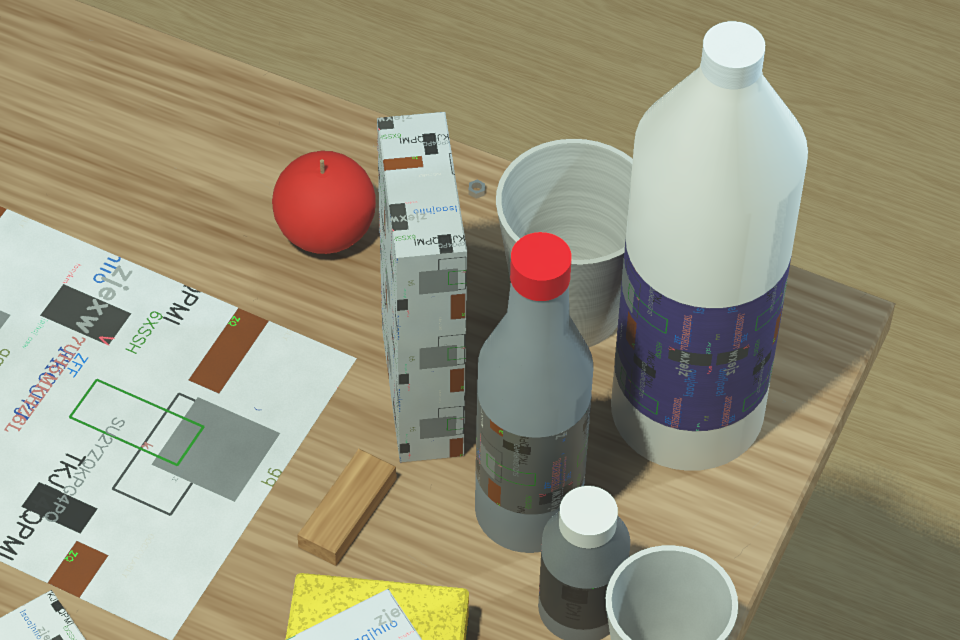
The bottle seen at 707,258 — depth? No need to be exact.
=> 1.4 meters
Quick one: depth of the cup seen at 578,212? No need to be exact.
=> 1.7 meters
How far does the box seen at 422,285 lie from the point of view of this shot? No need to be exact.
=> 1.5 meters
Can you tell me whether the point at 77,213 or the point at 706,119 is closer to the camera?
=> the point at 706,119
